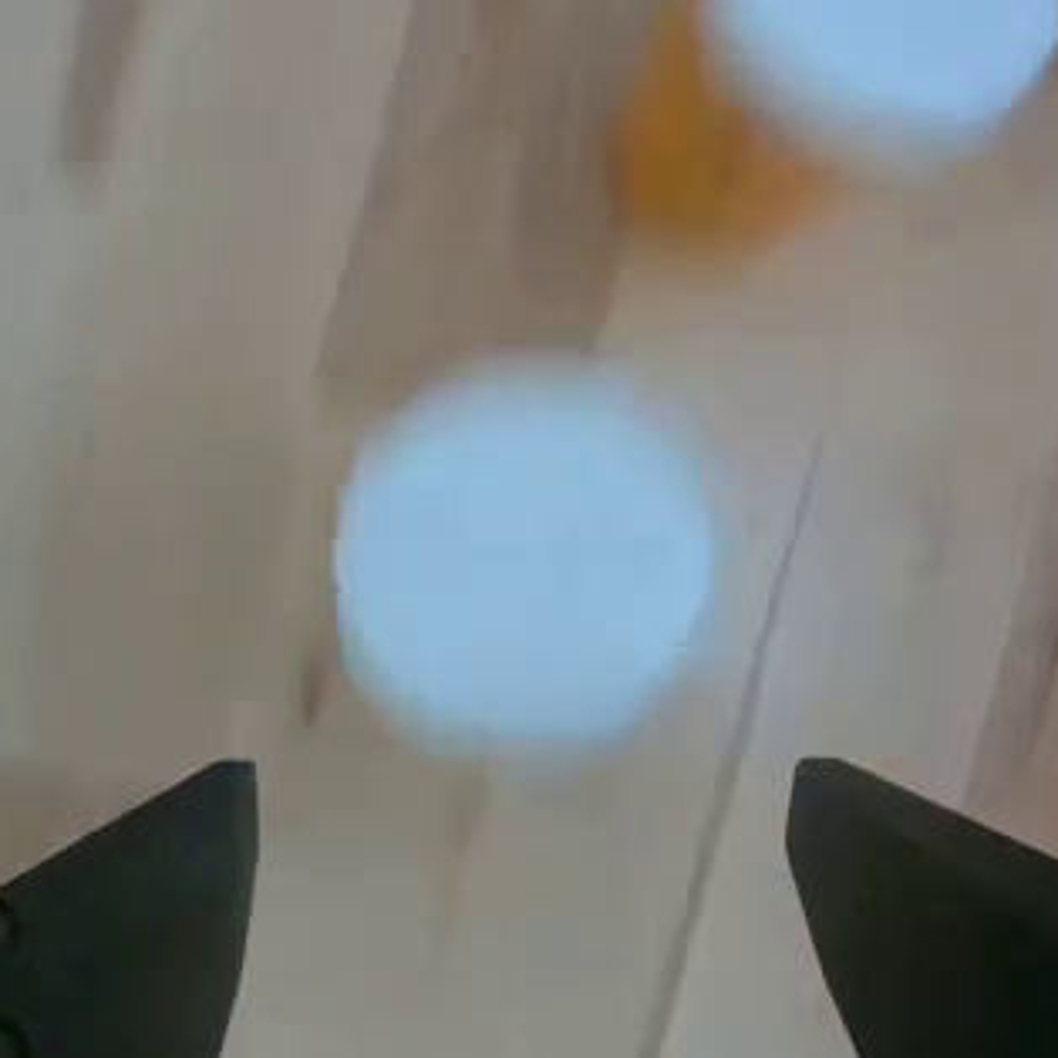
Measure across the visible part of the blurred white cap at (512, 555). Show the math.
Real size: about 4.4 cm
Edges: (335, 555), (716, 555)
Size in the image = 716 - 335 = 381 px
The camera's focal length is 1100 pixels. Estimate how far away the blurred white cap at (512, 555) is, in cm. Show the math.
Distance from the camera = focal length * real size / size in the image = 1100 * 4.4 / 381 = 12.7 cm
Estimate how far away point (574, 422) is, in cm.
12.5
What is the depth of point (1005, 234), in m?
0.196
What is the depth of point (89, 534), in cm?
18.5
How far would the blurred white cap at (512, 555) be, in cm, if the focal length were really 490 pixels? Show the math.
Distance from the camera = focal length * real size / size in the image = 490 * 4.4 / 381 = 5.7 cm
